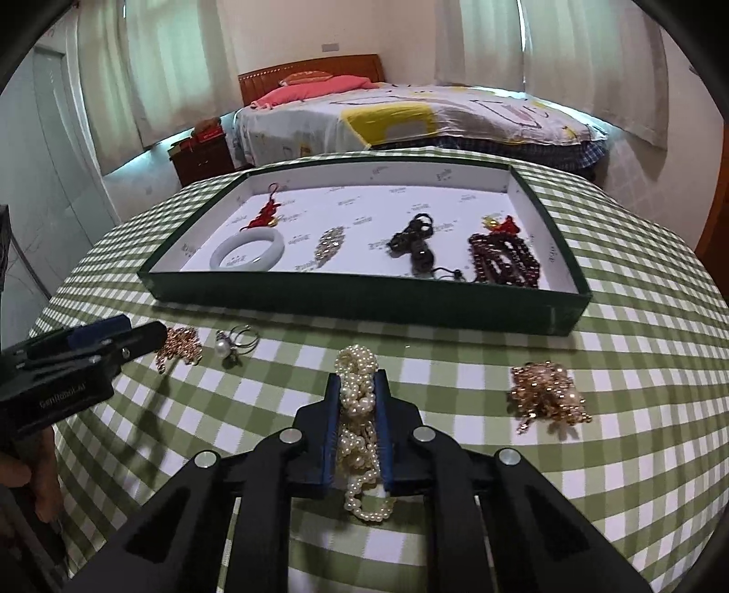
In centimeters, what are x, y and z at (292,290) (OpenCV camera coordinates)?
(-3.6, -1.3, 15.7)

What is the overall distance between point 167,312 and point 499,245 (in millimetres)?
275

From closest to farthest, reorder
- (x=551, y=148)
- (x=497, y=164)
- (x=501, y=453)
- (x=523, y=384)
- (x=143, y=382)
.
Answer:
(x=501, y=453), (x=523, y=384), (x=143, y=382), (x=497, y=164), (x=551, y=148)

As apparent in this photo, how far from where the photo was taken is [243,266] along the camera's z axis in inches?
7.95

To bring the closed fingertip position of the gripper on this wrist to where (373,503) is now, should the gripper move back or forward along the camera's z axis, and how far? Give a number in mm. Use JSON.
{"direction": "back", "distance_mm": 33}

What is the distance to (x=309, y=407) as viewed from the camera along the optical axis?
0.09 metres

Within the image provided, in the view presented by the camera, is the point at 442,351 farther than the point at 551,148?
No

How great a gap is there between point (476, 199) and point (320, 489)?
0.29m

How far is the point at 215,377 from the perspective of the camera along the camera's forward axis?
0.15 m

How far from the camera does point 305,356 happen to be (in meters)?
0.15

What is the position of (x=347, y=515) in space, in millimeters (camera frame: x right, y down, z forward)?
(-3, 83, 94)

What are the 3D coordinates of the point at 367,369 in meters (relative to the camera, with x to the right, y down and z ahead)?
(0.005, 0.024, 0.118)

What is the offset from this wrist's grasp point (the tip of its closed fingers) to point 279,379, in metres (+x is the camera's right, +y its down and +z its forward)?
(-0.042, -0.001, 0.015)

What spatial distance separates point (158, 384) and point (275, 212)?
19.4 centimetres

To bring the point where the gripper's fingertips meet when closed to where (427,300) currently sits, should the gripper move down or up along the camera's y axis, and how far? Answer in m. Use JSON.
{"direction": "up", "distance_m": 0.043}

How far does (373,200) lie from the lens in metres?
0.27

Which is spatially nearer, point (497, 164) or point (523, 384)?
point (523, 384)

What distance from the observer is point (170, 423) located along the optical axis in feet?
0.42

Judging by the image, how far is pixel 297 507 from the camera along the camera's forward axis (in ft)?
0.32

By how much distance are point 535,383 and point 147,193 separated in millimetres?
2770

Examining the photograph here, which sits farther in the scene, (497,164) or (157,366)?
(497,164)

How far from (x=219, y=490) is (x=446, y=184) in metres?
0.32

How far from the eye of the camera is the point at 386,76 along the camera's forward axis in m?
1.99

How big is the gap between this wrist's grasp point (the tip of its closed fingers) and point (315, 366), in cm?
3.0

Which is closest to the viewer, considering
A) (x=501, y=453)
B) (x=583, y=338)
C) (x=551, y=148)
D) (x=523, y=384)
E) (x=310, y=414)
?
(x=501, y=453)

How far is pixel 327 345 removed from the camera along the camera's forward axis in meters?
0.16

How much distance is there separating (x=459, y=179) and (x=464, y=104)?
625 millimetres
